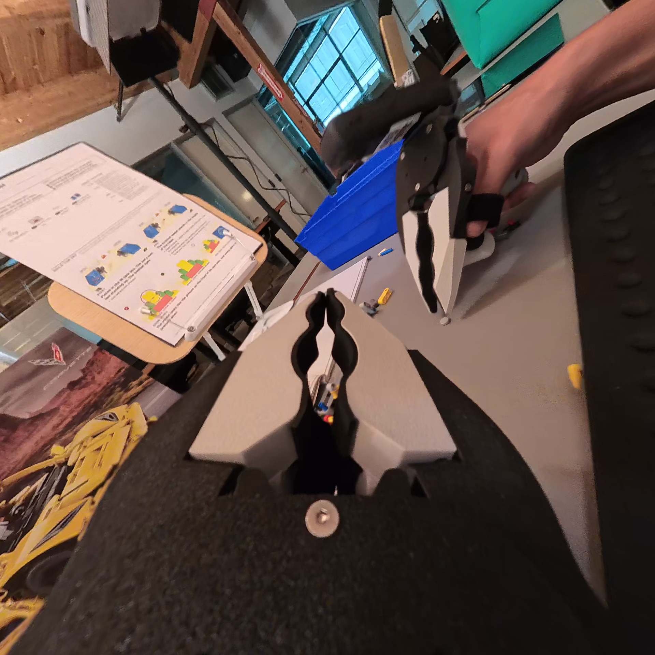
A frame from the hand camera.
Operator: Out of pixel (186,274) and pixel (257,461), which is closer in?
a. pixel (257,461)
b. pixel (186,274)
Robot: a
Operator: Of pixel (457,425) and pixel (493,337), which sits deeper in the scene?
a. pixel (493,337)
b. pixel (457,425)
Robot: a
Operator: Estimate the real-world distance between pixel (505,191) and pixel (493,337).
a. 1.9 inches
b. 3.9 inches
c. 5.6 inches
d. 2.7 inches
Robot: c
Operator: Work out how far pixel (386,22) is from the camera's viewpoint.
a. 43.7 inches
b. 95.0 inches
Robot: a
Operator: How far into the scene is pixel (420,120), counting from the camera?
a. 2.1 inches
b. 4.3 inches
c. 18.7 inches
d. 9.0 inches
Robot: d
